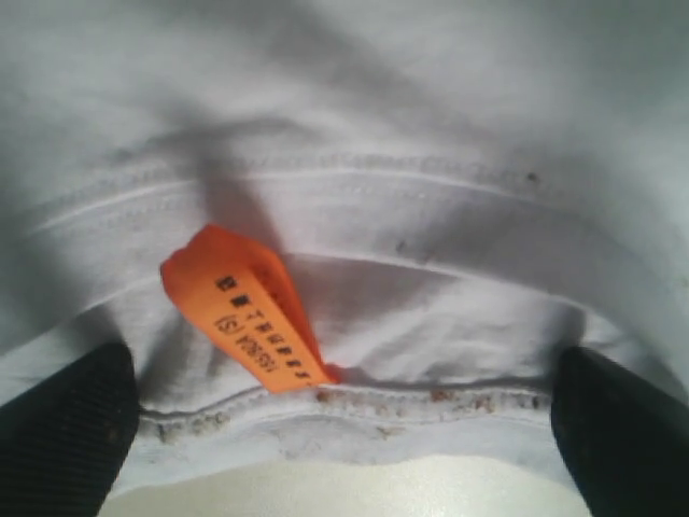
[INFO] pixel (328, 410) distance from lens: 11.9 centimetres.
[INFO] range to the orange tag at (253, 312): 9.2 centimetres.
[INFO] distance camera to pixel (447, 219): 9.2 centimetres.
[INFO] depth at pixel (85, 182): 8.8 centimetres.
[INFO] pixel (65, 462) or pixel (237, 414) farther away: Pixel (237, 414).
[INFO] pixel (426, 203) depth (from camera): 9.2 centimetres.
